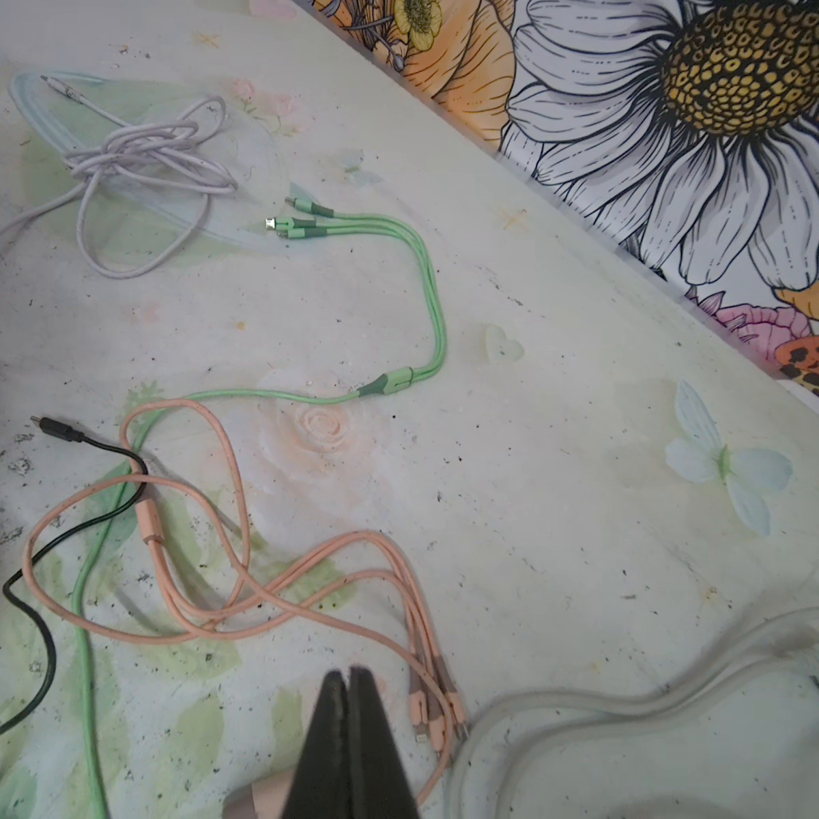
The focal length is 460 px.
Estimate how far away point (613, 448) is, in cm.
33.6
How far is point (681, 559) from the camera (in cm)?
31.0
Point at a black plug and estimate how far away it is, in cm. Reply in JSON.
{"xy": [48, 424], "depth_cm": 25.5}
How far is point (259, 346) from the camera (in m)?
0.313
